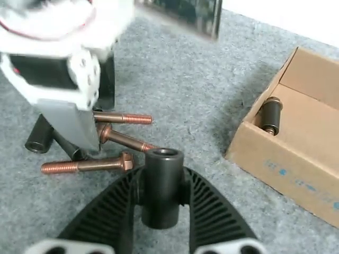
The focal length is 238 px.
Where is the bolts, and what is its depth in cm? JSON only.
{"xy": [87, 165], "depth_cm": 19.3}
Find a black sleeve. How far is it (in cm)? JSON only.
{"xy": [161, 196], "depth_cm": 11.7}
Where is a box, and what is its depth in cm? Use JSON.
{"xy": [296, 159], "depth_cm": 16.9}
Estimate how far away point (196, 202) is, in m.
0.101
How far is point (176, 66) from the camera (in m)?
0.303
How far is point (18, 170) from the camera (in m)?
0.194
